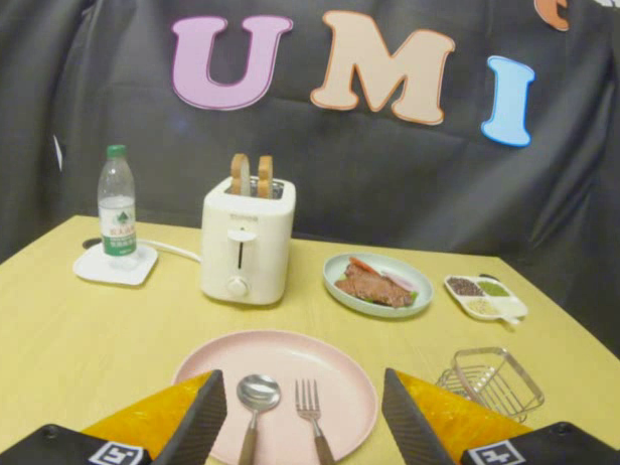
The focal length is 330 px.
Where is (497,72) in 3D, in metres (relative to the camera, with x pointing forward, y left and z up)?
(0.765, -0.559, 0.561)

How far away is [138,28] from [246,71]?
0.363 meters

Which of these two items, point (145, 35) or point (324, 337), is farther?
point (145, 35)

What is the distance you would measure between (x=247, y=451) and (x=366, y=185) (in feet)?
2.506

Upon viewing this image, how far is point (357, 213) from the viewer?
88.1 cm

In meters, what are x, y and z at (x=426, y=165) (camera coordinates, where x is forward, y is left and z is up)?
(0.848, -0.317, 0.213)

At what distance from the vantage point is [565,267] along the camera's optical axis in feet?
2.955

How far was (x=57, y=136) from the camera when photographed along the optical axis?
2.212ft

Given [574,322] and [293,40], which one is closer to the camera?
[574,322]

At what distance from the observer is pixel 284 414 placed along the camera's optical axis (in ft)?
0.903

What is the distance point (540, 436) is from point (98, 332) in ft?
1.428

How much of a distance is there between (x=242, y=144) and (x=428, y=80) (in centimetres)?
53.8

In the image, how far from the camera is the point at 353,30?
708 mm

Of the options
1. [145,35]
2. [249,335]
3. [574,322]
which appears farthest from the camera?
[145,35]

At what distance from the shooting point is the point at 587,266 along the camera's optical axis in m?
0.824

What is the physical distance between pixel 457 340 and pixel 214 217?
1.389 ft

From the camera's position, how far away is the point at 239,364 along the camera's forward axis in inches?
12.88

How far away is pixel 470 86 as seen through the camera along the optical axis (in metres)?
0.778

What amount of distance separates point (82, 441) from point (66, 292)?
43.7 centimetres

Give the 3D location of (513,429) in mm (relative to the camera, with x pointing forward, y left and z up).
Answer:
(74, -68, -74)

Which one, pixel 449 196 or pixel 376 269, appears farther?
pixel 449 196

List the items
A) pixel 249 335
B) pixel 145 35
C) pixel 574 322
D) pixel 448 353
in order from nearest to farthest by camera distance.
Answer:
1. pixel 249 335
2. pixel 448 353
3. pixel 574 322
4. pixel 145 35

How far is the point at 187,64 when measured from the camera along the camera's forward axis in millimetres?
704
